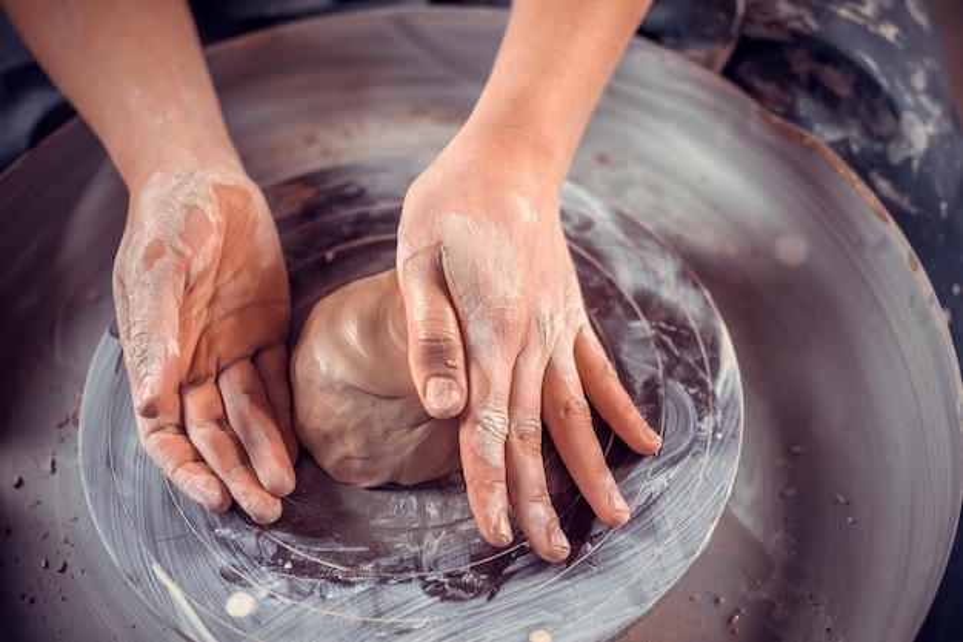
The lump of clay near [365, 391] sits 0.521 m from the camera.
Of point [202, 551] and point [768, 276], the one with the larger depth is point [768, 276].
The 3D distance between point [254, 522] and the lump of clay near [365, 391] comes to 0.072 m.
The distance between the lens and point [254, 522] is 0.515 m.
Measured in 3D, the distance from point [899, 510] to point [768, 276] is 0.135 m.
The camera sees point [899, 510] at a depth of 0.545 m.
